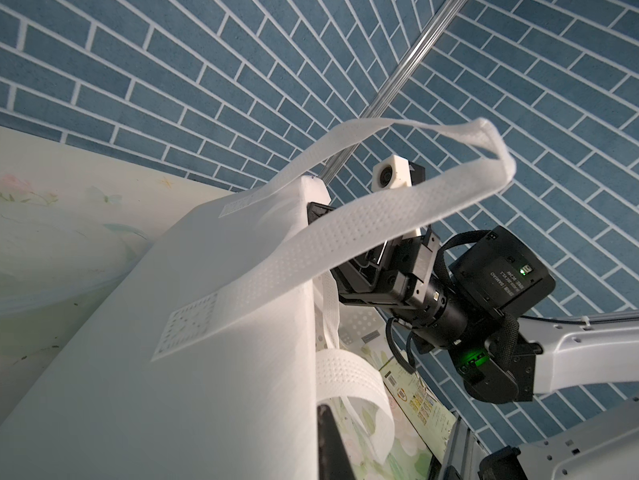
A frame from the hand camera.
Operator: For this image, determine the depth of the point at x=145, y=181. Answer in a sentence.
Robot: Along the camera's viewing axis, the point at x=145, y=181 is 0.487 meters out.
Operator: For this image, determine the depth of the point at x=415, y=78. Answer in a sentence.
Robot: Along the camera's viewing axis, the point at x=415, y=78 is 0.824 meters out.
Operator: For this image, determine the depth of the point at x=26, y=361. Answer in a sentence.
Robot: Along the camera's viewing axis, the point at x=26, y=361 is 0.217 meters out.
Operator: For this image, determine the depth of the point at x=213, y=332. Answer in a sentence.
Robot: Along the camera's viewing axis, the point at x=213, y=332 is 0.104 meters out.
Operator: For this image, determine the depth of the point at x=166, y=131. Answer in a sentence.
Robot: Along the camera's viewing axis, the point at x=166, y=131 is 0.541 meters out.
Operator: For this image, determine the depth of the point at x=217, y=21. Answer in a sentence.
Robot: Along the camera's viewing axis, the point at x=217, y=21 is 0.473 meters out.
